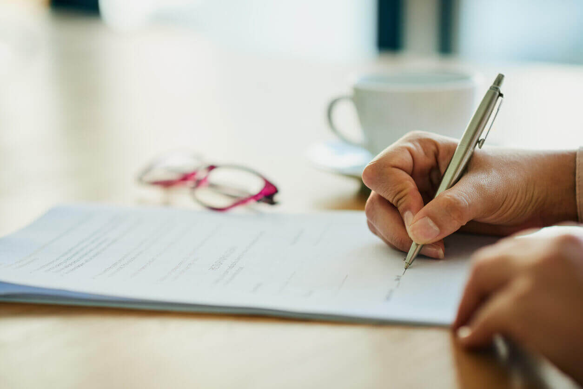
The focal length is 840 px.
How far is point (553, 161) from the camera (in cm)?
53.9
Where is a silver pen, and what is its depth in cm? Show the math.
Pixel: (467, 146)
Endpoints: (404, 267), (502, 75)
Size in pixels = √((502 − 404)² + (267 − 75)²) = 216 px
Actual size ≈ 13.2 cm
Distance = focal length × actual size ÷ size in pixels = 840 × 13.2 ÷ 216 = 51.3 cm
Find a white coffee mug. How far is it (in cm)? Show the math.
Pixel: (409, 105)
Endpoints: (327, 119), (475, 93)
Size in pixels = √((475 − 327)² + (119 − 93)²) = 150 px
Actual size ≈ 11.7 cm
Distance = focal length × actual size ÷ size in pixels = 840 × 11.7 ÷ 150 = 65.5 cm
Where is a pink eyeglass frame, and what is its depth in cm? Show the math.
Pixel: (203, 181)
Endpoints: (140, 175), (275, 194)
Size in pixels = √((275 − 140)² + (194 − 175)²) = 136 px
Actual size ≈ 10.8 cm
Distance = focal length × actual size ÷ size in pixels = 840 × 10.8 ÷ 136 = 66.7 cm
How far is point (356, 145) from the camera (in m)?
0.687
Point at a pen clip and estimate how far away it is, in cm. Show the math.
Pixel: (492, 121)
Endpoints: (479, 148), (503, 94)
Size in pixels = √((503 − 479)² + (148 − 94)²) = 59 px
Actual size ≈ 3.7 cm
Distance = focal length × actual size ÷ size in pixels = 840 × 3.7 ÷ 59 = 52.7 cm
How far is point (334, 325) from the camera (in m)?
0.464
